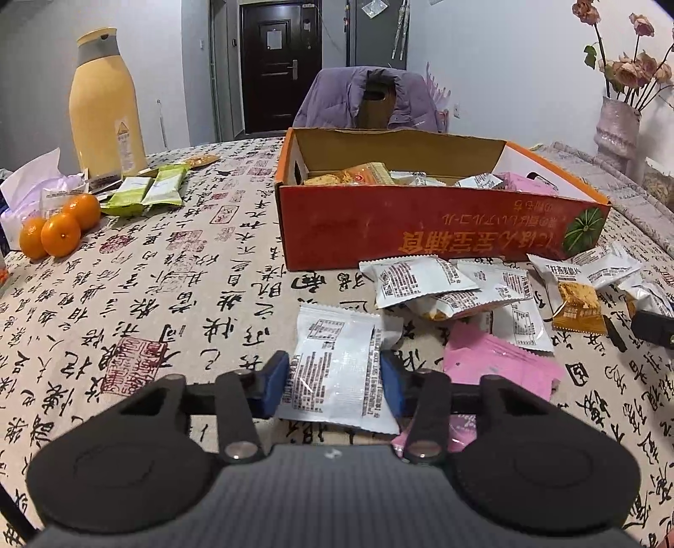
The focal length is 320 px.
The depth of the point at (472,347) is 163 millimetres.
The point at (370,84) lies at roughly 1055 millimetres from the camera.
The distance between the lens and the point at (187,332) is 188 millimetres.
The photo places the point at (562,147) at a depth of 711 millimetres.
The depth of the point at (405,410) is 98 millimetres.
